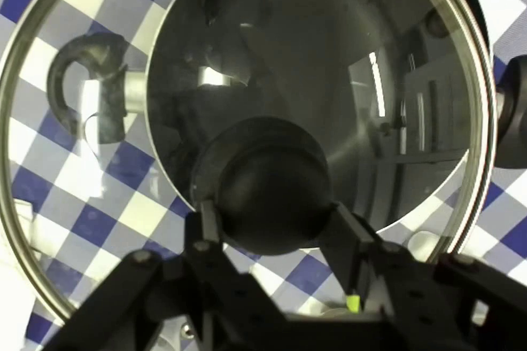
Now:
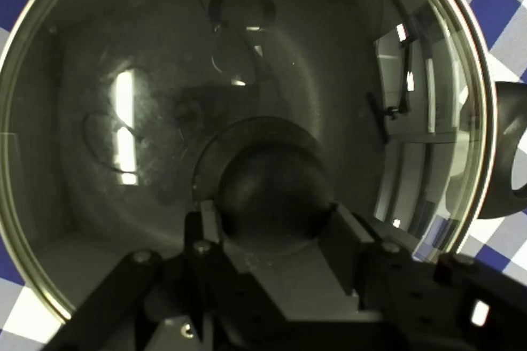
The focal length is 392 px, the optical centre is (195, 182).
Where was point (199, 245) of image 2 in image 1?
on the gripper
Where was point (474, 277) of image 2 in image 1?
on the gripper
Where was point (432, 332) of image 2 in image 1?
on the gripper
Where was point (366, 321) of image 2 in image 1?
on the gripper
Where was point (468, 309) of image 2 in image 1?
on the gripper
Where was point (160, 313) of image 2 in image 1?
on the gripper
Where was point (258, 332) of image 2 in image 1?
on the gripper
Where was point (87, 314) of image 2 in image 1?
on the gripper
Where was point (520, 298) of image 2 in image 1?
on the gripper
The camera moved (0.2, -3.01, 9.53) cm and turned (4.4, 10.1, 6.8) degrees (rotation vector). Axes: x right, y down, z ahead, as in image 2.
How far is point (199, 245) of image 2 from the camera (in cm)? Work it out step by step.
Same point in image 1: it moves with the camera, so can't triangulate
Estimated depth ~ 12.6 cm
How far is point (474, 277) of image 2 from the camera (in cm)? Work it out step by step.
Same point in image 1: it moves with the camera, so can't triangulate
Estimated depth ~ 11.1 cm
